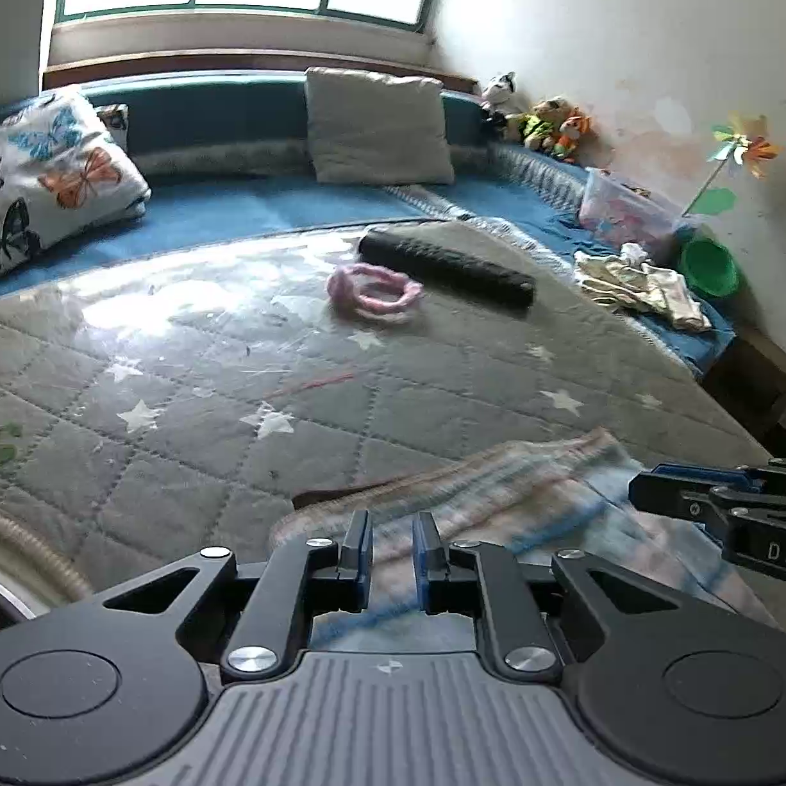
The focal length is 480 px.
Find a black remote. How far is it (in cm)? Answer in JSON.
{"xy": [426, 261], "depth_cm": 41.7}
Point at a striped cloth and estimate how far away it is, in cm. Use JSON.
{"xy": [540, 499], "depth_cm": 21.7}
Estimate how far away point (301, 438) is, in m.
0.257
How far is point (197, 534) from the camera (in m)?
0.201
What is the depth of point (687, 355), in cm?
113.6
